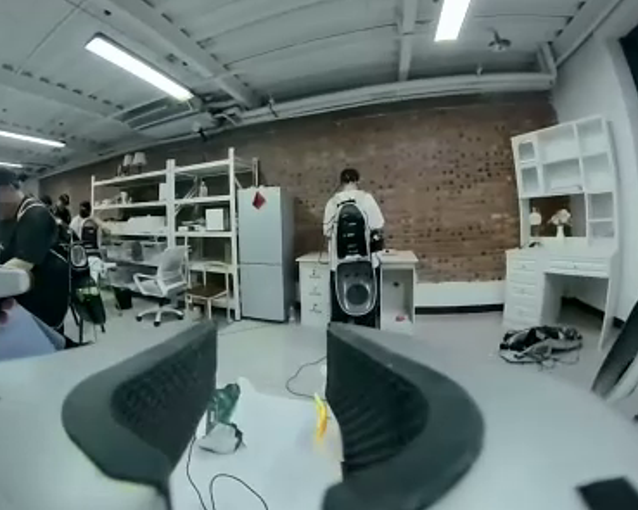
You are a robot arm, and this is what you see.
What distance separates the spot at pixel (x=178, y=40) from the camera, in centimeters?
155.0 centimeters
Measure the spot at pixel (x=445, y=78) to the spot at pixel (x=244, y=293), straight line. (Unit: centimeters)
326.5 centimeters
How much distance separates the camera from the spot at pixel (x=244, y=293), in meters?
2.949 meters
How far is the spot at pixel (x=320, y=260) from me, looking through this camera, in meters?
2.804 meters
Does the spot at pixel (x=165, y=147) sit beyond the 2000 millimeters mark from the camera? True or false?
true
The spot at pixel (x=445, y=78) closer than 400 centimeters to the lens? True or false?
true
